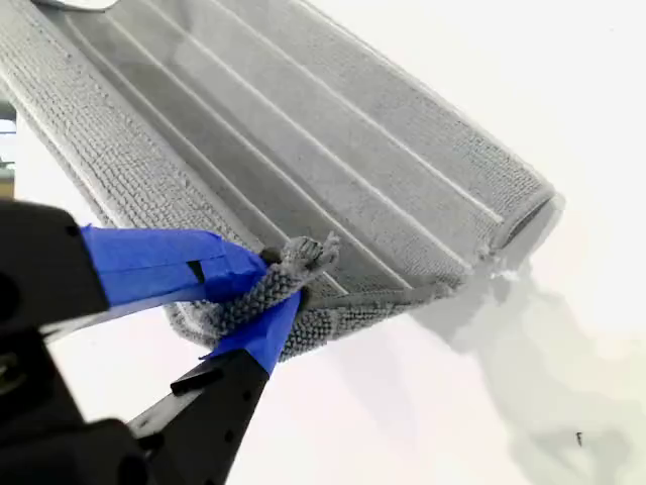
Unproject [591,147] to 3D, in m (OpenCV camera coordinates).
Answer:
(0.103, -0.037, 0.179)

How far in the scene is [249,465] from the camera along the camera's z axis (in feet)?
1.25

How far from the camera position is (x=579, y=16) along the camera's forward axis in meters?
0.17

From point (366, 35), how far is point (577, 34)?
0.322 feet

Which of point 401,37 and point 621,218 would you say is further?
point 401,37

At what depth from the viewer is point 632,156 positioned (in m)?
0.17

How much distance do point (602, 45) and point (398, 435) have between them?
0.703 ft

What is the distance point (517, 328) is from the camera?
210mm

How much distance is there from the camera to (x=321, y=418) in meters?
0.30

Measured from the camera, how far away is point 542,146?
0.624ft

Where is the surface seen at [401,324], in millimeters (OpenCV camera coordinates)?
(41, 45, 249)

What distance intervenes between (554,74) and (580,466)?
164 millimetres

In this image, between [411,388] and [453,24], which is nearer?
[453,24]

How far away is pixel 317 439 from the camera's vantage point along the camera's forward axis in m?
0.31

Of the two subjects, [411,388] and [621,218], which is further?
[411,388]

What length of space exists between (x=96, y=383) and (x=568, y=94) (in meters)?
0.58

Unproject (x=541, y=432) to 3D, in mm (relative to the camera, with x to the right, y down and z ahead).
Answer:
(96, 86, 206)

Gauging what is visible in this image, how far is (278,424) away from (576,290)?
0.23 meters

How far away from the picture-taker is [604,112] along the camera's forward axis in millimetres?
174

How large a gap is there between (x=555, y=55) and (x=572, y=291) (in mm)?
96

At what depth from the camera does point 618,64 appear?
6.60 inches
